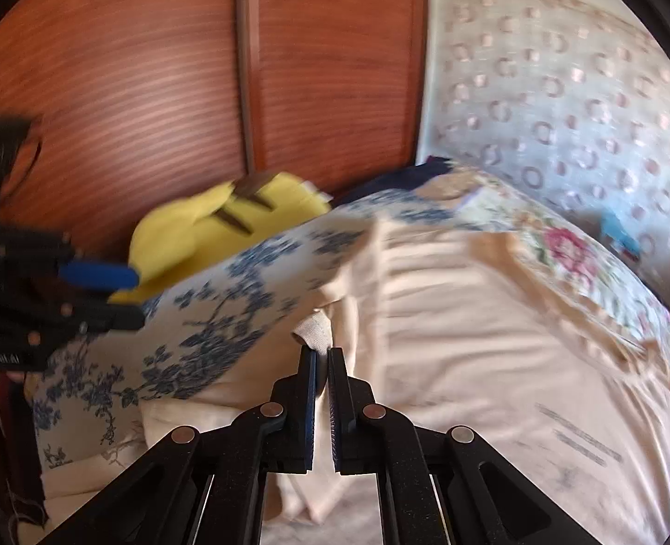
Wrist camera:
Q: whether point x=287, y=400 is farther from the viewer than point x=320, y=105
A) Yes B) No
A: B
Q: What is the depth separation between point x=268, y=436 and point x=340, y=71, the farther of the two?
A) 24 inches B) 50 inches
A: A
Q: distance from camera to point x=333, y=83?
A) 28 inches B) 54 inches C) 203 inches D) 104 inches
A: A
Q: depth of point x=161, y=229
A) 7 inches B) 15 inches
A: B
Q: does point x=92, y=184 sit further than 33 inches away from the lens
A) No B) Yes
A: A
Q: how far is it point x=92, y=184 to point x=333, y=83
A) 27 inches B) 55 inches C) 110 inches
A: A
